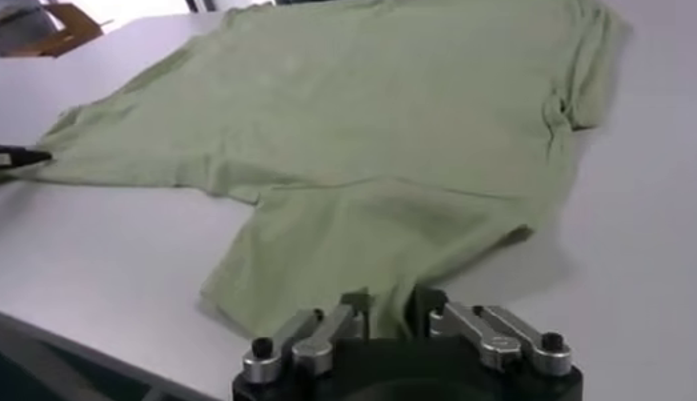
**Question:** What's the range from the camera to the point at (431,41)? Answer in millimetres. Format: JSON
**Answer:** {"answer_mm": 479}

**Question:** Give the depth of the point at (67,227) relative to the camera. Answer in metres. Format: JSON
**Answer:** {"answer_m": 0.383}

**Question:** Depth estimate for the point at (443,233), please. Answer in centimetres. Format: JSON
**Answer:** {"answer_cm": 25.4}

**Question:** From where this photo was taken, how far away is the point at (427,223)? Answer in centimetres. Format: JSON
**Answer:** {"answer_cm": 26.0}

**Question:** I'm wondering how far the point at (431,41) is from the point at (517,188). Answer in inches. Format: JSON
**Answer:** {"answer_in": 10.3}

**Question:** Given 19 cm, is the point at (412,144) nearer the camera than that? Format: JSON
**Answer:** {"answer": false}

